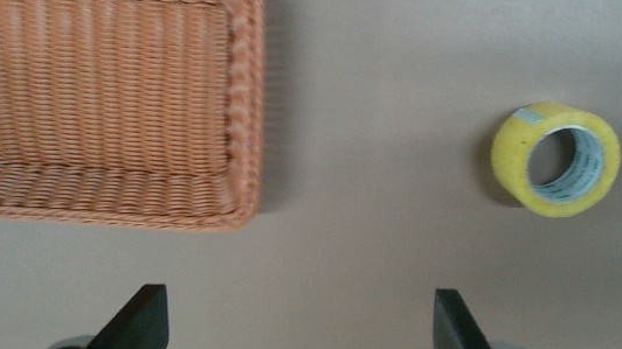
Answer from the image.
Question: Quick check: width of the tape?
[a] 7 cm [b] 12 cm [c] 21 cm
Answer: b

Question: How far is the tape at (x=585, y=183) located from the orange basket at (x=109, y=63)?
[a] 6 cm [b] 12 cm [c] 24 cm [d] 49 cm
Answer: d

